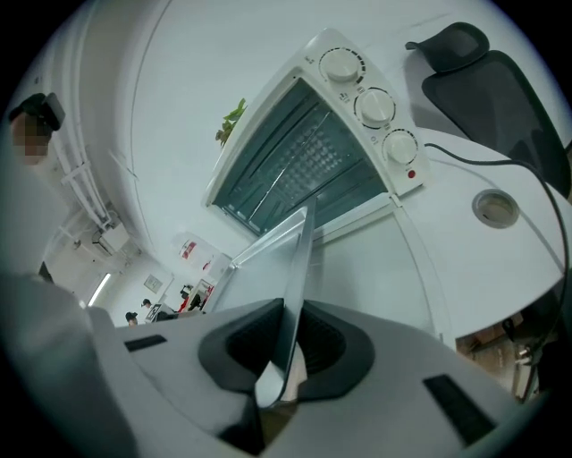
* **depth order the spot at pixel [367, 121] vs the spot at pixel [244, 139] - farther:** the spot at pixel [244, 139]
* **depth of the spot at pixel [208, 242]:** 1322 millimeters
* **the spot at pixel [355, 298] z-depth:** 161 millimeters
